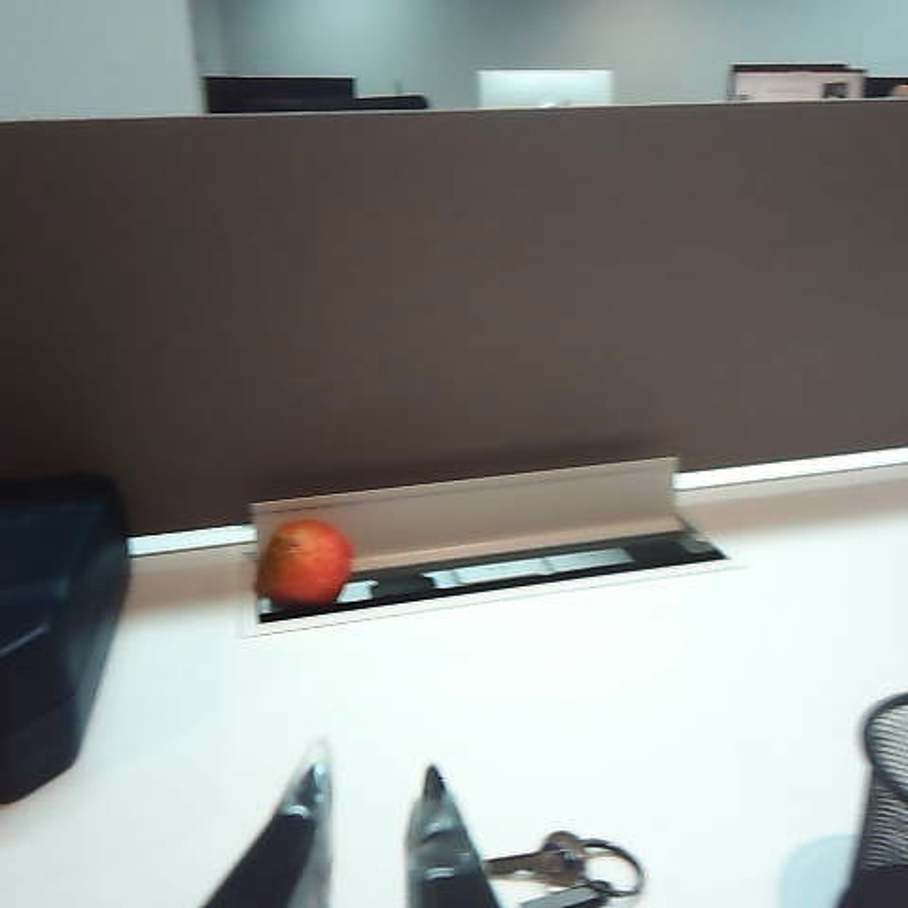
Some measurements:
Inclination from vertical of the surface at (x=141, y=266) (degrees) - 2°
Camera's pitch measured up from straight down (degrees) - 70°
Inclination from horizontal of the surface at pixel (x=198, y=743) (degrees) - 0°
